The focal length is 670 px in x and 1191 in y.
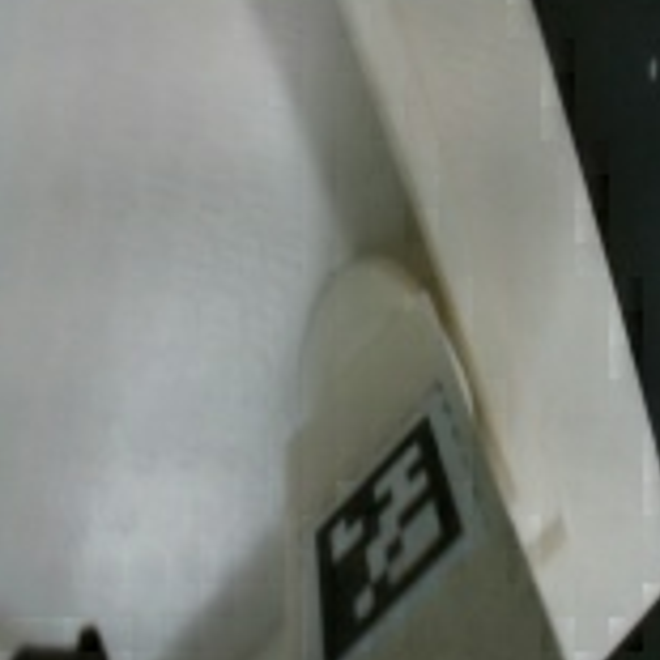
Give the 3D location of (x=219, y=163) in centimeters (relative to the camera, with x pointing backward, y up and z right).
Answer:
(-14.1, 1.9, -2.3)

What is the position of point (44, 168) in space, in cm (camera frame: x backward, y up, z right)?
(-13.8, 1.8, -5.8)

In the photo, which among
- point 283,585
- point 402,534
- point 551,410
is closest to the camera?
point 402,534

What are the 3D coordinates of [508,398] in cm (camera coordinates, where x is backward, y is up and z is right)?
(-12.8, -0.7, 3.4)

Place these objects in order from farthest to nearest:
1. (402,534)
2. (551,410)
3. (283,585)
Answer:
(283,585) > (551,410) > (402,534)

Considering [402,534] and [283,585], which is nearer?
[402,534]

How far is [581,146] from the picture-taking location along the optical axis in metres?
0.15

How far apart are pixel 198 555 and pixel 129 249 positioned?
43 mm

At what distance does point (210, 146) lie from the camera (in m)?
0.14

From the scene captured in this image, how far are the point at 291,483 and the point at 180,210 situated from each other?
0.150 ft

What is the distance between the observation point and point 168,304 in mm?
145

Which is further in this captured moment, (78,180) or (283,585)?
(283,585)

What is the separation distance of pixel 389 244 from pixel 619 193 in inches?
2.14

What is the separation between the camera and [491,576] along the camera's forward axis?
76 millimetres

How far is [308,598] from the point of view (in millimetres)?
95

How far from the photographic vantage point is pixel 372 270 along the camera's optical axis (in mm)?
146

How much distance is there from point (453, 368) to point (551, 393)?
3.6 centimetres

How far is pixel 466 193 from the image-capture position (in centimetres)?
12.0

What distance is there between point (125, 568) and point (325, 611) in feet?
0.26

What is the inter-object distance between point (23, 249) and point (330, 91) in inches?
2.59

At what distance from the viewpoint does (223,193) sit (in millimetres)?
142

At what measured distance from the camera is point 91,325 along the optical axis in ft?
0.47

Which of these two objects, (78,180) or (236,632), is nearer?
(78,180)
